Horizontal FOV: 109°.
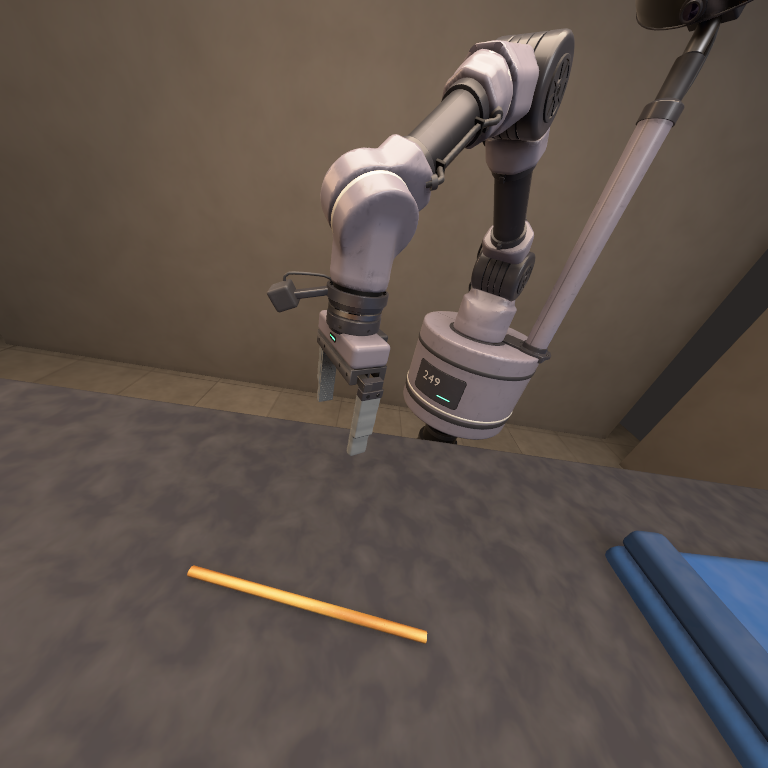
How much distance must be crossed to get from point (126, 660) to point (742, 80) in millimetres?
2655

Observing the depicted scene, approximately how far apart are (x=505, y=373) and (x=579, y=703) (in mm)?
526

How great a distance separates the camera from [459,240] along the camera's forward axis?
1540mm

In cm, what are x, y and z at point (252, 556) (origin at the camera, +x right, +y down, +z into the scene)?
(-18.1, 23.7, 37.3)

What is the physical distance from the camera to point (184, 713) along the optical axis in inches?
10.01

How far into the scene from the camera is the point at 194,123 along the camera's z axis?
1272 mm

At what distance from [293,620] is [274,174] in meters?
1.77

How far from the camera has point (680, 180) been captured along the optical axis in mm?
1403

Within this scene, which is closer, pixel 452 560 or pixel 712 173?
pixel 452 560

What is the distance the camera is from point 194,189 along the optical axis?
1405 millimetres

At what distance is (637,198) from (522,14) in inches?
39.36

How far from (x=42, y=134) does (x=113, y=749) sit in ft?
7.55

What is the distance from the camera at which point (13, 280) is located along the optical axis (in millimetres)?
1633

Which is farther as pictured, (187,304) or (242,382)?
(242,382)

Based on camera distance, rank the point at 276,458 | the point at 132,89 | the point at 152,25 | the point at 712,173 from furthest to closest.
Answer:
the point at 712,173 > the point at 132,89 > the point at 152,25 > the point at 276,458

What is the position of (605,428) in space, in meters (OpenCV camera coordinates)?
(1.880, 0.378, 2.300)

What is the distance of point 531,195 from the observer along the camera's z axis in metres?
1.43

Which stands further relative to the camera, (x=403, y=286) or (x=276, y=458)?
(x=403, y=286)

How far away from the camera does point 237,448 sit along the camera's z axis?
1.699 feet

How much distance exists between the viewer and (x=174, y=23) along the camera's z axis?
43.80 inches

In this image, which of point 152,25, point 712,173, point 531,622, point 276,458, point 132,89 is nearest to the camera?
point 531,622

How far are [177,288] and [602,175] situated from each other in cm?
245.3

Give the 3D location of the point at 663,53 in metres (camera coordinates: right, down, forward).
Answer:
(1.205, -1.425, 1.168)
